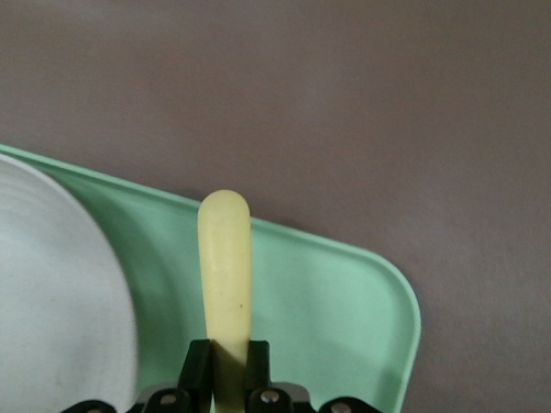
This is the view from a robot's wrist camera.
Query: Report the depth value at the smooth pale-yellow fork near (224, 275). [centimetres] Leave out the unit.
Result: 15.2
Query: Distance, the smooth pale-yellow fork near (224, 275) to point (77, 211) (centimetres)? Leave out the unit.
Result: 10.2
Query: Point (1, 363) — depth (centimetres)? Leave out the unit.
Result: 20.6
Query: Find the distance between point (356, 213) and the camera. [centimetres] Leave out the unit.
Result: 21.7
Query: Give an estimate of the distance between point (1, 363) and point (434, 323). [centimetres] Leave out the unit.
Result: 21.6
